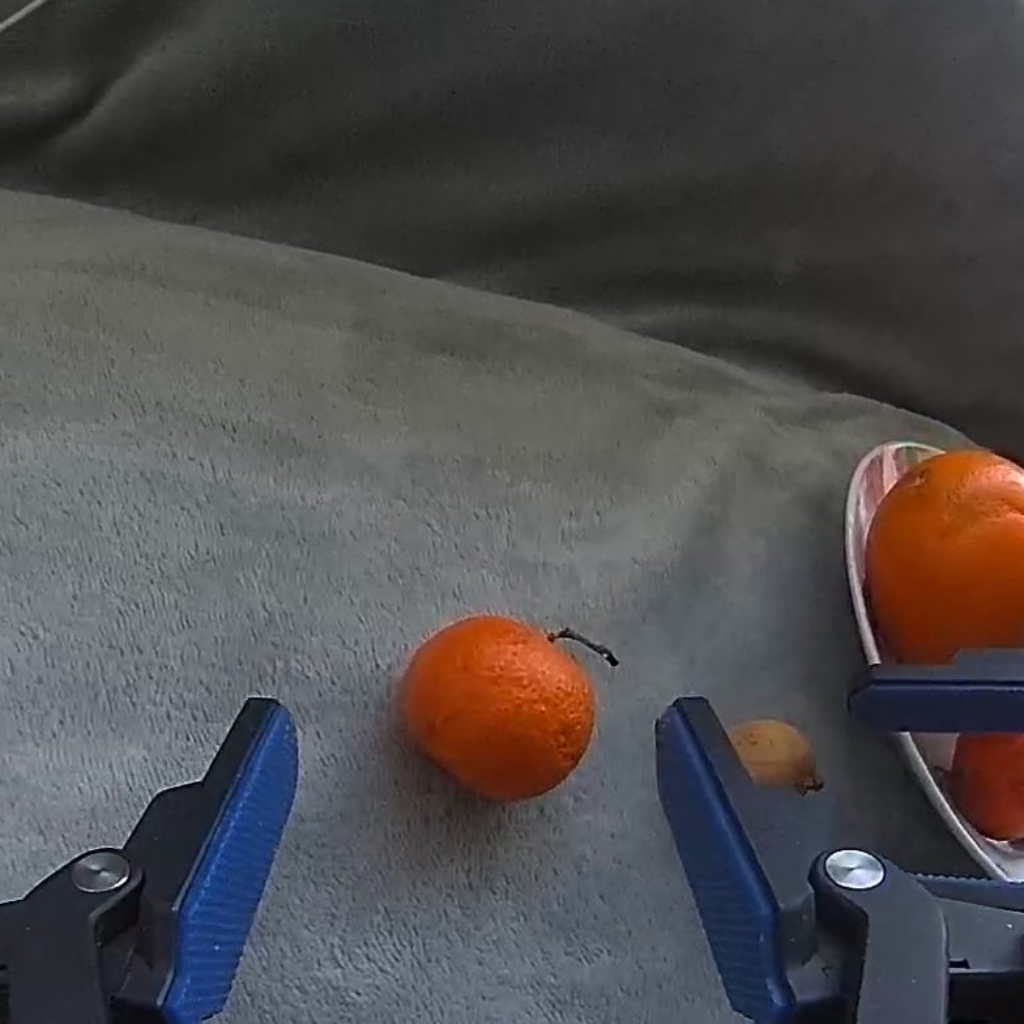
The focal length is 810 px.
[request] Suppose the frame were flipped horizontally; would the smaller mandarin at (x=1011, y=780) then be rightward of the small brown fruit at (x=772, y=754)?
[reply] no
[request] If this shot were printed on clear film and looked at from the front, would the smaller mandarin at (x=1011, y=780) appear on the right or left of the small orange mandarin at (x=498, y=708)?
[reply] right
